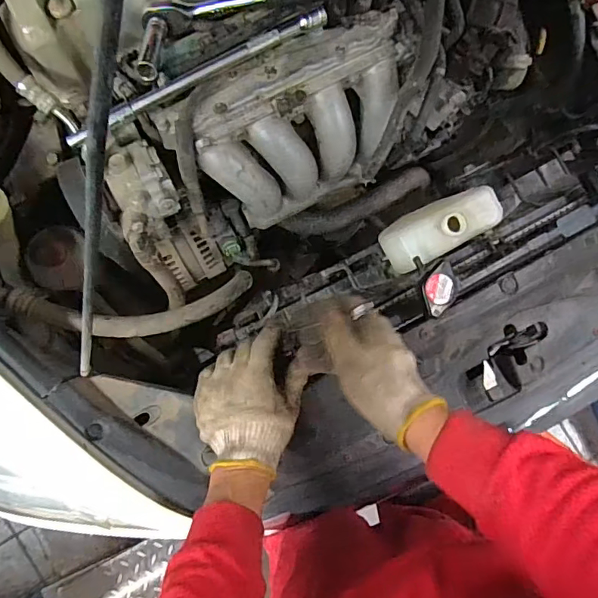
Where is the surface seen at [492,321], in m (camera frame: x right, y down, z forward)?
(0.251, 0.029, 0.646)

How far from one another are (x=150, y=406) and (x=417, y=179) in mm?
613

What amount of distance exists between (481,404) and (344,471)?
21.4 cm

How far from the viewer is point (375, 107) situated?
1.980ft

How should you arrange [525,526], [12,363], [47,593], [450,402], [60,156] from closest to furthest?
[525,526]
[12,363]
[60,156]
[450,402]
[47,593]

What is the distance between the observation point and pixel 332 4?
1.825 feet

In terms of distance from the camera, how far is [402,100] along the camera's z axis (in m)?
0.569

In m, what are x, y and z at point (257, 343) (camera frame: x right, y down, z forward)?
(-0.048, 0.050, 0.554)

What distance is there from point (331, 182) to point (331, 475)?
404 mm

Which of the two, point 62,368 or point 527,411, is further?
point 527,411

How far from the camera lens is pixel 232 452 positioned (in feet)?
1.723

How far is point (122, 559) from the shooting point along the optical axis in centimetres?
121.5

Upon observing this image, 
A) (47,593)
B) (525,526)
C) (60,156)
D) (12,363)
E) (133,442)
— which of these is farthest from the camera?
(47,593)

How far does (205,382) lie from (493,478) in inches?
12.28

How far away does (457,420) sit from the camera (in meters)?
0.406

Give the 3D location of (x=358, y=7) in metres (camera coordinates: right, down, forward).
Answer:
(0.073, -0.357, 0.579)

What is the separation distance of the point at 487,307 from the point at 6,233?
62.6 centimetres

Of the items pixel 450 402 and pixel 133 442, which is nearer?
pixel 133 442

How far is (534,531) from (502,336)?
0.371 metres

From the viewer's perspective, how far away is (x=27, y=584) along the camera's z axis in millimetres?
1334

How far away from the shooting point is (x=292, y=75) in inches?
21.54

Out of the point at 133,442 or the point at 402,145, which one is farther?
the point at 402,145

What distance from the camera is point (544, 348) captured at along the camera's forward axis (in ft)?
2.309
